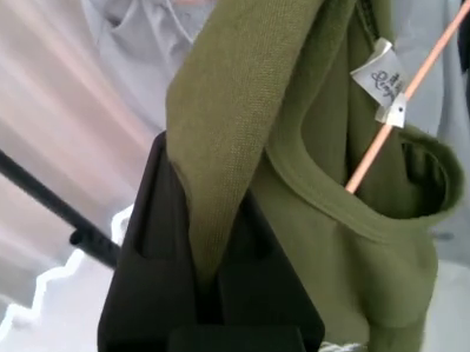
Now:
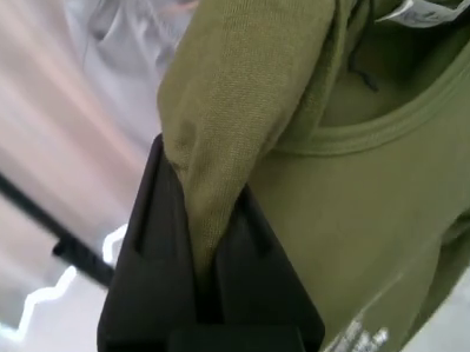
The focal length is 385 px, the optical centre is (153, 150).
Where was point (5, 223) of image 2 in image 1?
[16, 203]
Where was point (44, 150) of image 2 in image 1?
[54, 132]
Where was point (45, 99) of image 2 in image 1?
[55, 81]
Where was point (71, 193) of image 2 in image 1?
[81, 174]
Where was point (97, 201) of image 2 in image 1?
[106, 182]
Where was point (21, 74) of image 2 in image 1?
[31, 56]
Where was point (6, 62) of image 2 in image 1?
[15, 45]
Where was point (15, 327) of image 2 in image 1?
[28, 303]
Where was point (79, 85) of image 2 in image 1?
[89, 67]
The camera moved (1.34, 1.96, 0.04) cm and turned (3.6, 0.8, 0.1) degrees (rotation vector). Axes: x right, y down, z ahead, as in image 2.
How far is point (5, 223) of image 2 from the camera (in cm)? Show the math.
Match in image 1: (16, 203)
Lens distortion: small
Corrected for the turn = (16, 203) rotated by (-3.6, -0.8, -0.1) degrees = (9, 228)
Parallax in y = 228 - 223 = 5 px, too small to triangulate
Depth by eye ≈ 124.0 cm
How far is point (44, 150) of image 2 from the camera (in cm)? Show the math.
Match in image 1: (54, 132)
Lens distortion: small
Corrected for the turn = (54, 132) rotated by (-3.6, -0.8, -0.1) degrees = (48, 156)
Parallax in y = 156 - 150 = 6 px, too small to triangulate
Depth by eye ≈ 118.2 cm
